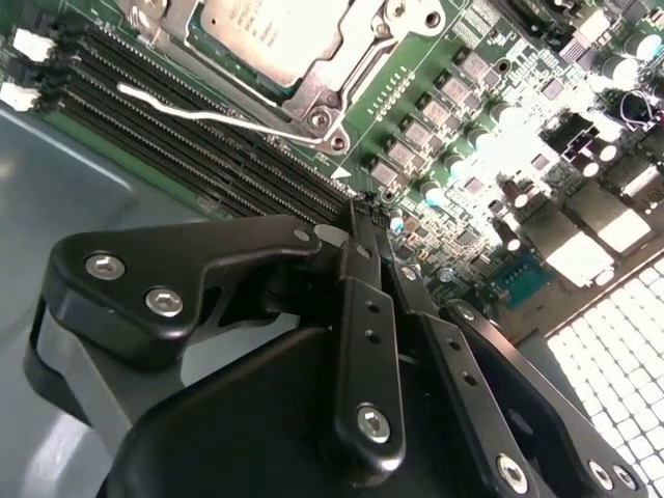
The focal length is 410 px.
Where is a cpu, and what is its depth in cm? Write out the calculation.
Pixel: (272, 37)
Edges: (221, 44), (338, 44)
Apparent span = 338 - 221 = 117 px
Actual span: about 4.1 cm
Depth = focal length * actual span / apparent span = 410 * 4.1 / 117 = 14.4 cm
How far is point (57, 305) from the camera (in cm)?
6.8
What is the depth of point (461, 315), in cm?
11.5
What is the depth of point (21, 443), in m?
0.254
